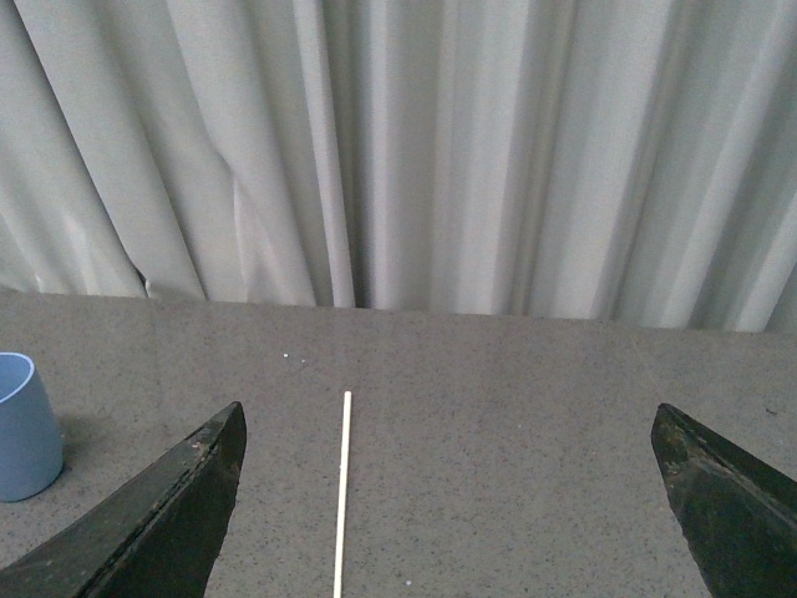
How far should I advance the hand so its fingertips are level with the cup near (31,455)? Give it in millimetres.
205 millimetres
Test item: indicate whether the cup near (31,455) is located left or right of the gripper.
Left
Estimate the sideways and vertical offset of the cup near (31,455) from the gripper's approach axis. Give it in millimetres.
Left 305 millimetres; down 233 millimetres
